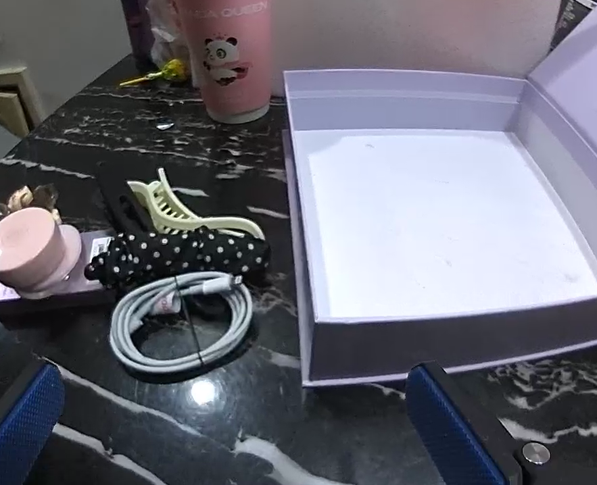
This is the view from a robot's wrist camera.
estimated 3D distance, the spot at (279, 265) to the spot at (491, 192) - 17.0 cm
the spot at (409, 123) compared to the spot at (491, 192), nearer - the spot at (491, 192)
depth at the spot at (541, 72) - 29.6 cm
depth reading for the spot at (386, 254) - 25.1 cm
farthest of the spot at (279, 265) and the spot at (138, 334) - the spot at (279, 265)
Euclidean the spot at (138, 334)–the spot at (541, 72) - 37.0 cm
depth of the spot at (495, 9) - 27.7 cm
